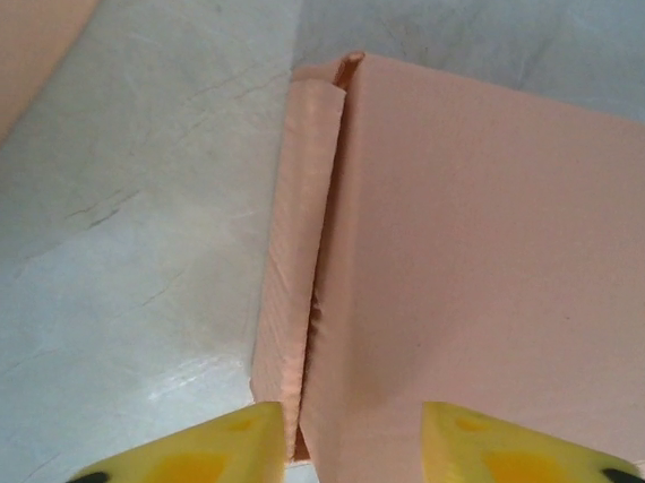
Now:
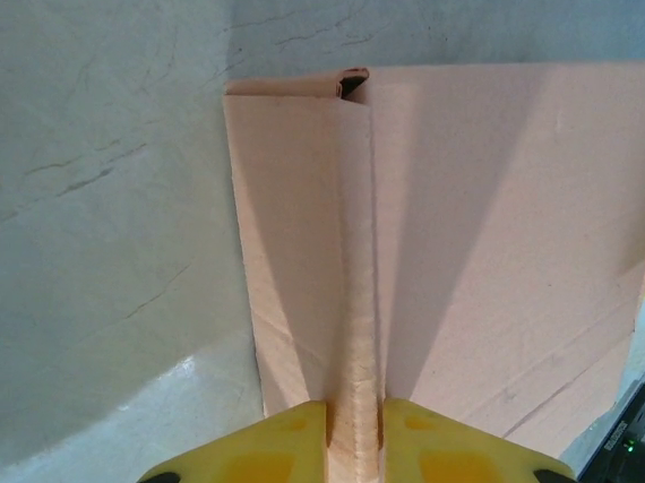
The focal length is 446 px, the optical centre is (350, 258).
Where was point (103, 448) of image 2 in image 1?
[138, 388]
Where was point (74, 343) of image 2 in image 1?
[109, 320]
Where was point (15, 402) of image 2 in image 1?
[79, 354]
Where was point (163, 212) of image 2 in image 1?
[159, 234]
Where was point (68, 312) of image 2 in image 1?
[103, 301]
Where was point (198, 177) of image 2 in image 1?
[182, 207]
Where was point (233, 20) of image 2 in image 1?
[195, 89]
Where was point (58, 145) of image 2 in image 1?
[81, 198]
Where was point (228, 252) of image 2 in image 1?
[215, 259]
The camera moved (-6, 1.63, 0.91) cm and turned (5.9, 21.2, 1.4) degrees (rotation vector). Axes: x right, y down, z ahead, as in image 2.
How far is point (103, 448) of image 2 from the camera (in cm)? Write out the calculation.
Match in image 1: (138, 388)
Lens distortion: small
With the camera's turn undone = (138, 388) rotated by (-5.9, -21.2, -1.4) degrees = (-135, 502)
Shift in x = -135 - 103 = -238 px
Pixels from centre = -135 - 350 = -485 px
Depth = (focal length × move right - pixels from centre × move ahead) / shift = (446 × (-6) - (-485) × 0.91) / (-238) = (-2676 - (-441.35)) / (-238) = -2234.65 / (-238) = 9.4 cm
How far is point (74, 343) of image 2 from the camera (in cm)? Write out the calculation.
Match in image 1: (109, 320)
Lens distortion: small
With the camera's turn undone = (109, 320) rotated by (-5.9, -21.2, -1.4) degrees = (-183, 411)
Shift in x = -183 - 74 = -257 px
Pixels from centre = -183 - 350 = -533 px
Depth = (focal length × move right - pixels from centre × move ahead) / shift = (446 × (-6) - (-533) × 0.91) / (-257) = (-2676 - (-485.03)) / (-257) = -2190.97 / (-257) = 8.5 cm
